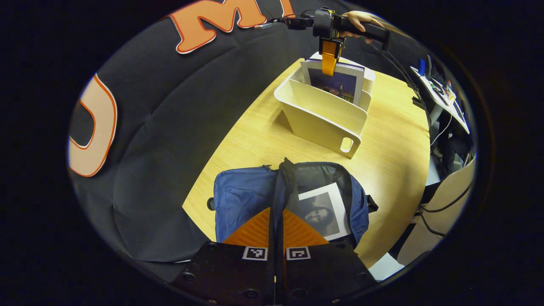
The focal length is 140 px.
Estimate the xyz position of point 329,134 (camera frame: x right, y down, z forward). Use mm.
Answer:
(149, -61, 319)

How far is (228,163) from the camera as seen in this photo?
489mm

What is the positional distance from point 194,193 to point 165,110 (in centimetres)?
39.5

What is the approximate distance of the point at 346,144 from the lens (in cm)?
36.6

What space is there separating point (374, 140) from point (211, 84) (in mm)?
566

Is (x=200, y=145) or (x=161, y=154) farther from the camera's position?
(x=200, y=145)

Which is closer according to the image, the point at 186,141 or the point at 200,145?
the point at 186,141

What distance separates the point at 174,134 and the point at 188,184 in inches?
10.11

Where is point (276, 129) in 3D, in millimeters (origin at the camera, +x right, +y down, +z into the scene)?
(20, -110, 485)

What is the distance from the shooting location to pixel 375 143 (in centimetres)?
35.3

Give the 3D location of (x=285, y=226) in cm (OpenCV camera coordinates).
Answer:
(1.3, 7.0, 10.3)

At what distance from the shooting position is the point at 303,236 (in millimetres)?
87

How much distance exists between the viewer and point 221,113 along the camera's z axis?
452 mm

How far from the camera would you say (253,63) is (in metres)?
0.426

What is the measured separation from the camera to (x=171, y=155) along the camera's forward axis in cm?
34.2

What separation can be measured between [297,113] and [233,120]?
31.8 centimetres

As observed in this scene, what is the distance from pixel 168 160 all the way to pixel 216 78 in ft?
1.078

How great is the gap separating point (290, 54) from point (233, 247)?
878mm

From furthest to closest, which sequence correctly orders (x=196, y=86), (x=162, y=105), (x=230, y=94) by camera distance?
(x=230, y=94) > (x=196, y=86) > (x=162, y=105)

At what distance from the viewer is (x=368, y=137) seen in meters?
0.369

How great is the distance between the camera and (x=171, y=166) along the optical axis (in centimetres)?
35.7

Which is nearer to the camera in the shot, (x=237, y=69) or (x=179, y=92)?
(x=179, y=92)

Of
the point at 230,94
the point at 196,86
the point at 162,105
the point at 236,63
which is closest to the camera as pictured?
the point at 162,105
